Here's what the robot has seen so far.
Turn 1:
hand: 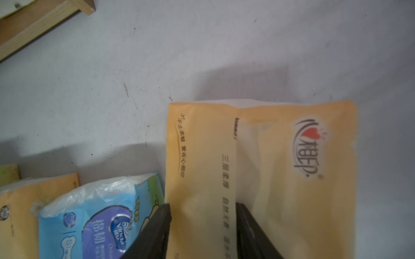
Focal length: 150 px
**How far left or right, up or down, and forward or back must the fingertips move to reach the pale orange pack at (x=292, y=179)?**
right 4.8 cm, up 2.9 cm, back 0.2 cm

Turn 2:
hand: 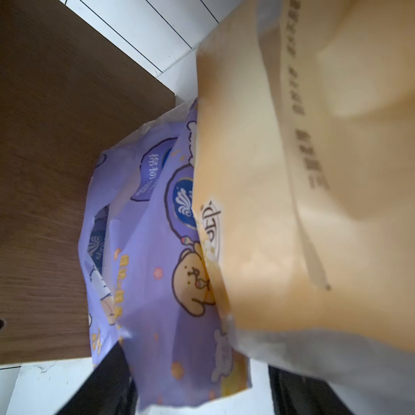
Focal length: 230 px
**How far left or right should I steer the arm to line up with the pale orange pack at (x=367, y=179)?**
right 3.3 cm

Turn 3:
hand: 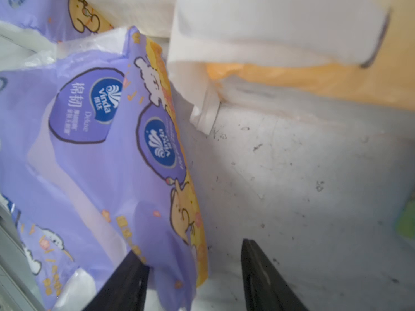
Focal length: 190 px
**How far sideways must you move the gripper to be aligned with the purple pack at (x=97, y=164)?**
left 4.2 cm

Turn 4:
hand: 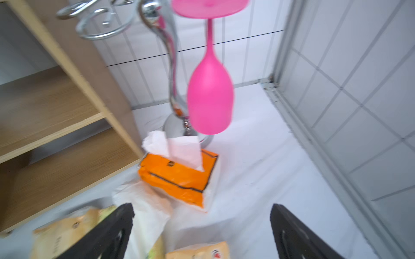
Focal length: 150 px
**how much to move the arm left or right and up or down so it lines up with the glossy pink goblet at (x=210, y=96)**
right 0.8 cm, up 3.6 cm

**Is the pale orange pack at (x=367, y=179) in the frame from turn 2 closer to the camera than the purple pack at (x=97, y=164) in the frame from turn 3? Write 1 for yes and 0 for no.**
1

